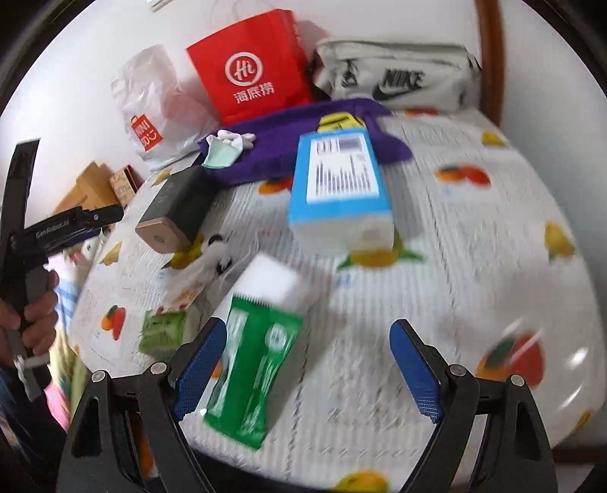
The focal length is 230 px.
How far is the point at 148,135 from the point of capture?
1.368 feet

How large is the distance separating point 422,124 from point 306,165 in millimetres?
293

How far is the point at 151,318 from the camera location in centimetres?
20.1

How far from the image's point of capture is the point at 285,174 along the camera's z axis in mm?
324

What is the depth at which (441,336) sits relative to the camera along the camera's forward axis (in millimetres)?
159

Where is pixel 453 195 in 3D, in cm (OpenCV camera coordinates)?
(17.7, -7.6, 23.7)

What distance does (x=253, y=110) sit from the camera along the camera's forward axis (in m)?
0.456

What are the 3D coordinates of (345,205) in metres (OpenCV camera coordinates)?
(0.031, -0.043, 0.188)

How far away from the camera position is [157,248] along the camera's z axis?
0.299 m

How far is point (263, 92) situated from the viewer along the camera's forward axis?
41.5 cm

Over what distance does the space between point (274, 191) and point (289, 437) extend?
0.293 meters

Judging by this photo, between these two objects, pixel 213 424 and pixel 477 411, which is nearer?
pixel 477 411

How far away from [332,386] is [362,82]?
0.503 m

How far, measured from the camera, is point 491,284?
16.8 centimetres

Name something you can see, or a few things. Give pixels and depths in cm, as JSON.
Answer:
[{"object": "yellow pouch", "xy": [340, 121], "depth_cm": 34.9}, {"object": "mint cuff", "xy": [224, 149], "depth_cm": 39.2}, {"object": "green packet", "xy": [253, 368], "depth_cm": 15.7}, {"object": "white sponge", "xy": [277, 284], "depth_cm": 17.9}]

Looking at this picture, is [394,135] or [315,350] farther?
[394,135]

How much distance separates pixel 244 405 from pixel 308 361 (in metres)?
0.065

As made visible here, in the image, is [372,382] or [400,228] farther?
[400,228]
